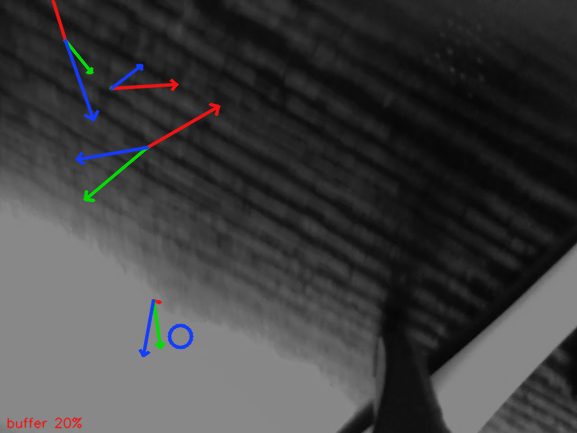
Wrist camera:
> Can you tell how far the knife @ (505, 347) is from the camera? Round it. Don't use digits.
five inches
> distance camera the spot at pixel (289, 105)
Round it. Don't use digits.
four inches
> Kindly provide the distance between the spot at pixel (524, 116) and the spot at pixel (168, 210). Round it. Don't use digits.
three inches
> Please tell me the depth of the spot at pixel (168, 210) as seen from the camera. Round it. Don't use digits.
five inches
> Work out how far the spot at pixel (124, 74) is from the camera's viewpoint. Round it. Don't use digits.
four inches
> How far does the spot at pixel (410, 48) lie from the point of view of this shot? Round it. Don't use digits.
four inches
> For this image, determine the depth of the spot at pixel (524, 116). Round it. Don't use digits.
four inches
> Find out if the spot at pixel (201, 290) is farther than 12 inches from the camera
no
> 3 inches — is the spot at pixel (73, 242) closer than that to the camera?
no
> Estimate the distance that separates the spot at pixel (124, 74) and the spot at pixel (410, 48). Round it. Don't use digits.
two inches
